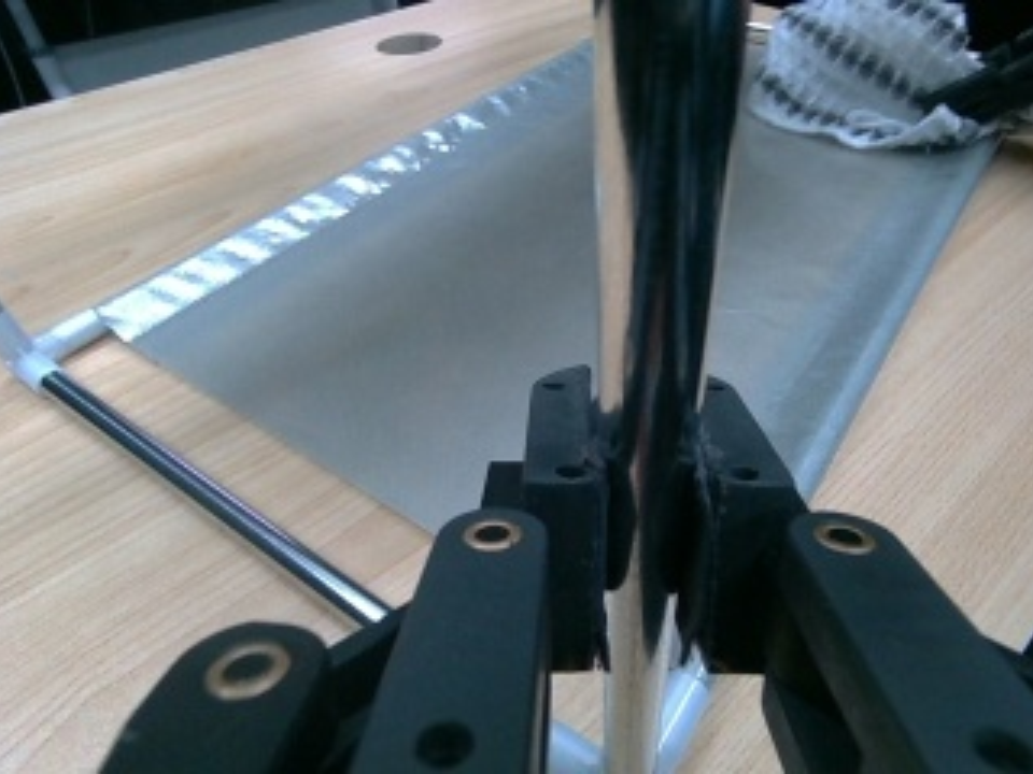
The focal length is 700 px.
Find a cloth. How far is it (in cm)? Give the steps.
Location: (860, 53)
Opposite edges: (756, 74), (970, 74)
Apparent span = 970 - 756 = 214 px
Physical span: about 11.0 cm
Distance = focal length * physical span / apparent span = 700 * 11.0 / 214 = 36.0 cm
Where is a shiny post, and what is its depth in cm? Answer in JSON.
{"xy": [669, 40], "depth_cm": 6.0}
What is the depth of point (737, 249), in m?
0.31
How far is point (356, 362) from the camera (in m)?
0.26
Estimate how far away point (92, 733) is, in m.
0.17
